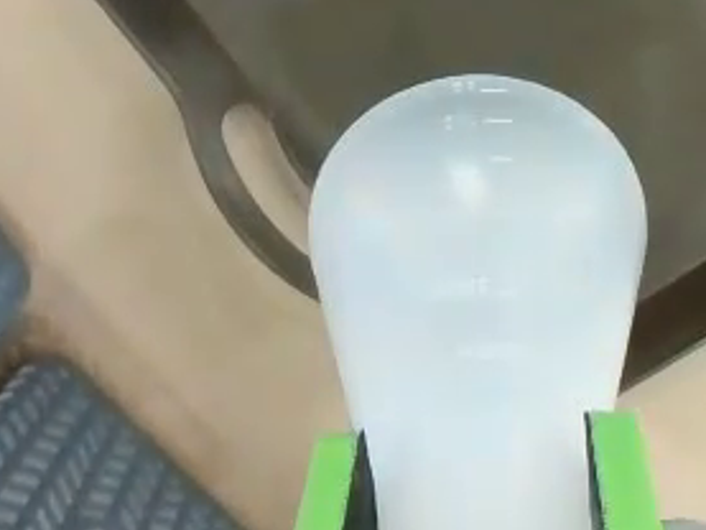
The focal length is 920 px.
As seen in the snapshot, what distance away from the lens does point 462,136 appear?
0.647 feet

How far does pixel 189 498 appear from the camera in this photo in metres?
0.440

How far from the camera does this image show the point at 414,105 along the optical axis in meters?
0.208

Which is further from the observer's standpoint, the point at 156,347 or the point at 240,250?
the point at 156,347

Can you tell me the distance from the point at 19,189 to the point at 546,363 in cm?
30.0

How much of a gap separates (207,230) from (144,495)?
0.421ft

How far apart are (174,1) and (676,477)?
313mm

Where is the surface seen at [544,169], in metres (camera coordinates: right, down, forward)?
(0.040, -0.020, 0.193)

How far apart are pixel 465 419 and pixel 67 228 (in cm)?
28.9

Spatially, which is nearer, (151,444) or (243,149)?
(243,149)

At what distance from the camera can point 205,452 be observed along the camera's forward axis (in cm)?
44.5

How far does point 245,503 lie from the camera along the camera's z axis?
1.499 ft

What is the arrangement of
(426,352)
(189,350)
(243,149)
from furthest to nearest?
(189,350) → (243,149) → (426,352)

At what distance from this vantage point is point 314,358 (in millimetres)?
414

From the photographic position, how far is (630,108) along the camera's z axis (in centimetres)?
34.1

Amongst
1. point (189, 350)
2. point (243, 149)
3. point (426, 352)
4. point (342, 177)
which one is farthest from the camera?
point (189, 350)

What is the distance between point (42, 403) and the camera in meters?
0.397

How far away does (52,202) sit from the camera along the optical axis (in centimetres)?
39.6

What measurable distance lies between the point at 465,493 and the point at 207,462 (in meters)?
0.324

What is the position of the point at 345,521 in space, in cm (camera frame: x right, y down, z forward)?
(-0.1, 3.8, 13.4)

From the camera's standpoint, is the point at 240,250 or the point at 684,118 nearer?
the point at 684,118

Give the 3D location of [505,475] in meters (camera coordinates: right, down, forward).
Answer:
(0.024, 0.034, 0.144)

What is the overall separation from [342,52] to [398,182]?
0.166 meters
